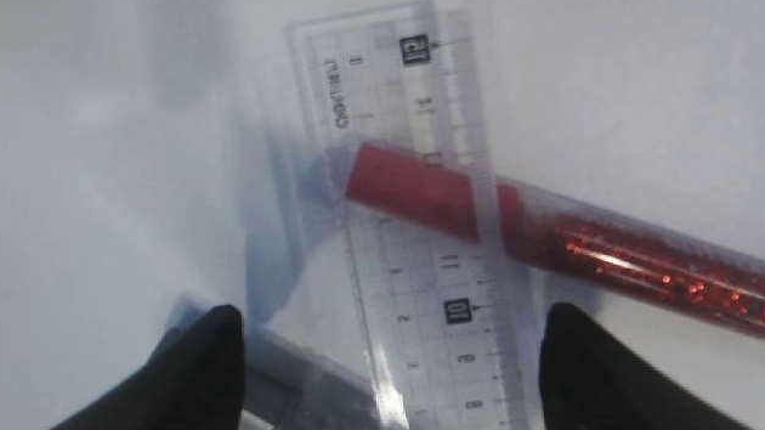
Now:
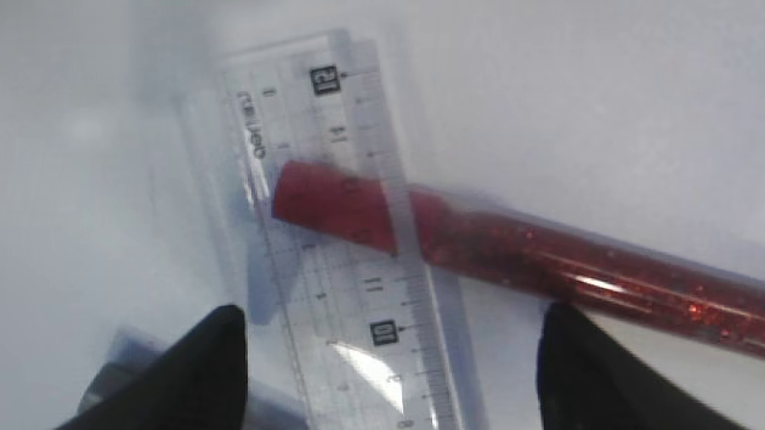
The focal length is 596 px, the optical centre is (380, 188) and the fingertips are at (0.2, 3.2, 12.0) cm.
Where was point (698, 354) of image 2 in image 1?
out of view
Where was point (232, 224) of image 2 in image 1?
[307, 194]
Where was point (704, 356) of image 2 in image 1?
out of view
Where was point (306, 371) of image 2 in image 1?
[376, 345]
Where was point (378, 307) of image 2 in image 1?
[453, 285]
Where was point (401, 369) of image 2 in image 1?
[473, 348]
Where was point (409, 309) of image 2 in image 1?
[485, 288]
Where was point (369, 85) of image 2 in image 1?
[460, 56]
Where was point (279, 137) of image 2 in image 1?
[364, 107]
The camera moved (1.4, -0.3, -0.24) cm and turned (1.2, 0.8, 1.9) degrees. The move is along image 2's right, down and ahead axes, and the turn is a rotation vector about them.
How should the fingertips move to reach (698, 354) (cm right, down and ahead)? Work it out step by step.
Same point in image 1: out of view, so can't triangulate
Depth by eye: about 12.8 cm
Right of the camera = (x - centre x) * depth / focal length = (698 - 380) * 12.8 / 596 = 6.8 cm
Down from the camera = (y - centre y) * depth / focal length = (354 - 188) * 12.8 / 596 = 3.6 cm
Offset = (right, down, depth) - fingertips = (6.8, 3.6, 12.8) - (0.2, 3.2, 12.0) = (6.6, 0.4, 0.8) cm
Would closing now pinch that exact spot? no
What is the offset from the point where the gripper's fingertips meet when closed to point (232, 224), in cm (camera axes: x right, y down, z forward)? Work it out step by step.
Same point in image 1: (307, 194)
Lens distortion: small
With the camera's turn undone = (307, 194) rotated by (-1.2, -0.8, -1.9) degrees = (299, 209)
Disparity in x = 299 - 232 = 67 px
Pixels from centre = 299 - 380 = -81 px
Depth = (focal length * move right - pixels from centre * move ahead) / disparity = (596 * 1.4 - (-81) * (-0.24)) / 67 = (834.4 - 19.44) / 67 = 814.96 / 67 = 12.2 cm
Right of the camera = (x - centre x) * depth / focal length = (232 - 380) * 12.2 / 596 = -3.0 cm
Down from the camera = (y - centre y) * depth / focal length = (224 - 188) * 12.2 / 596 = 0.7 cm
Offset = (right, down, depth) - fingertips = (-3.0, 0.7, 12.2) - (0.2, 3.2, 12.0) = (-3.2, -2.5, 0.2) cm
Would closing now pinch that exact spot? no
